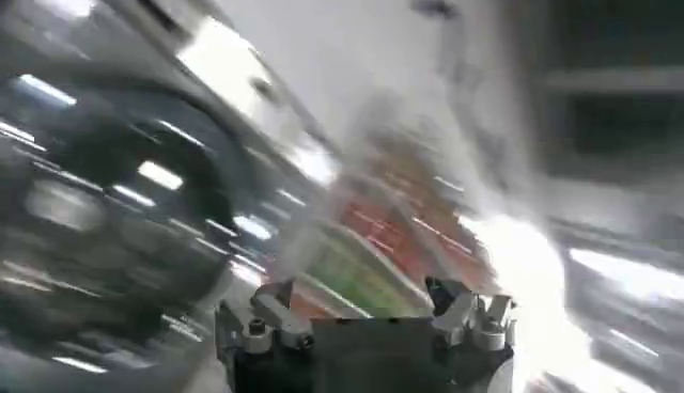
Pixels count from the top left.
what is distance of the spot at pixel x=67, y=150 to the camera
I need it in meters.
Roughly 0.545 meters.

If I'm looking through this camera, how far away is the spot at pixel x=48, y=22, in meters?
Roughly 0.498 meters.

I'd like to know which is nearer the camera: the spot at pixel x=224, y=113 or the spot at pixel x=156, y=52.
The spot at pixel x=156, y=52.

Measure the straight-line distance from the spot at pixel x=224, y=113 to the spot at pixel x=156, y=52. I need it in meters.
Roughly 0.155 meters.

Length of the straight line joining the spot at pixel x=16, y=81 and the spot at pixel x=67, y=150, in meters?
Roughly 0.106 meters.

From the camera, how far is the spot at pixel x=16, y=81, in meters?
Roughly 0.493 meters.

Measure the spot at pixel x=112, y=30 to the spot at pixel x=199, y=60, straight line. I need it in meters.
Roughly 0.136 meters.

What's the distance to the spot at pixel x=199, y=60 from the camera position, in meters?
Roughly 0.643 meters.

